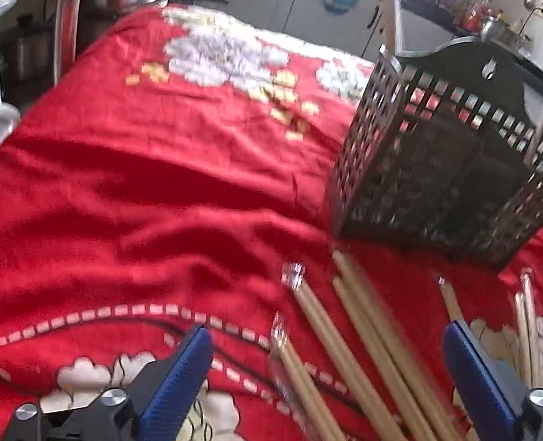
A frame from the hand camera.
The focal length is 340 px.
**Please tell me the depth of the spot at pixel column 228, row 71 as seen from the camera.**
37.8 centimetres

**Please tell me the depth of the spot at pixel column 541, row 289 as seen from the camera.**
24.6 centimetres

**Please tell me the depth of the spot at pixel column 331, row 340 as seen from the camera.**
17.1 centimetres

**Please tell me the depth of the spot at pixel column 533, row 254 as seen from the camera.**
27.3 centimetres

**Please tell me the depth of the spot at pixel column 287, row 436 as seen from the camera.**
13.1 centimetres

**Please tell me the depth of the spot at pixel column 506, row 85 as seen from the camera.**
20.4 centimetres

